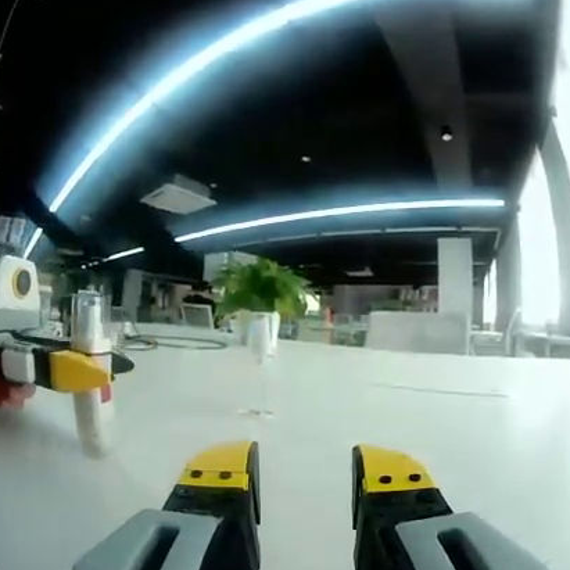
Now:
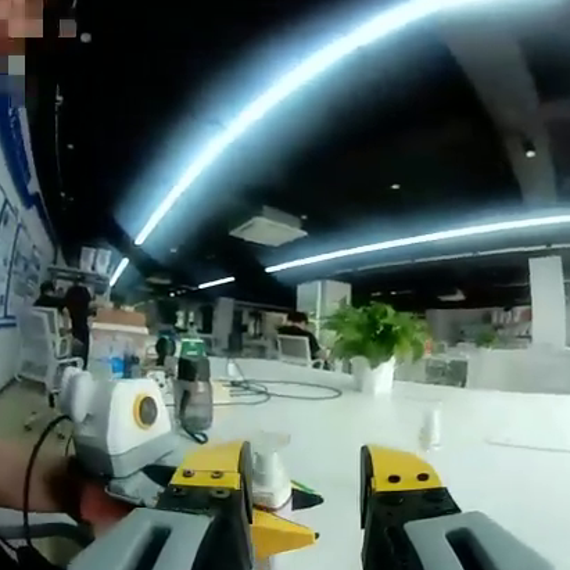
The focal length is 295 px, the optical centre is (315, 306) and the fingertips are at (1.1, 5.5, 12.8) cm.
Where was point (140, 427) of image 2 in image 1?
[17, 297]
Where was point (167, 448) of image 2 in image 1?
[35, 322]
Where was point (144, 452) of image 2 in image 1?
[17, 318]
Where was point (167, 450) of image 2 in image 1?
[35, 324]
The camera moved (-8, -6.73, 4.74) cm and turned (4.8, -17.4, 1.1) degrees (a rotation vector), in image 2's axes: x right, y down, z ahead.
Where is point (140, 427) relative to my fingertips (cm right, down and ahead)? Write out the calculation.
Match in image 1: (17, 297)
Lens distortion: too large to triangulate
Depth by eye: about 16.9 cm
Right of the camera: about -12.4 cm
Down from the camera: about 8.6 cm
Offset = (right, down, depth) - fingertips = (-12.4, 8.6, 16.9) - (1.1, 5.5, 12.8) = (-13.5, 3.1, 4.1) cm
Between the fingers? no
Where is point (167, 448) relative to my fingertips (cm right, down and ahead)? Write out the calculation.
Match in image 1: (35, 322)
Lens distortion: too large to triangulate
Depth by eye: about 19.8 cm
Right of the camera: about -12.1 cm
Down from the camera: about 11.6 cm
Offset = (right, down, depth) - fingertips = (-12.1, 11.6, 19.8) - (1.1, 5.5, 12.8) = (-13.2, 6.1, 7.0) cm
Between the fingers? no
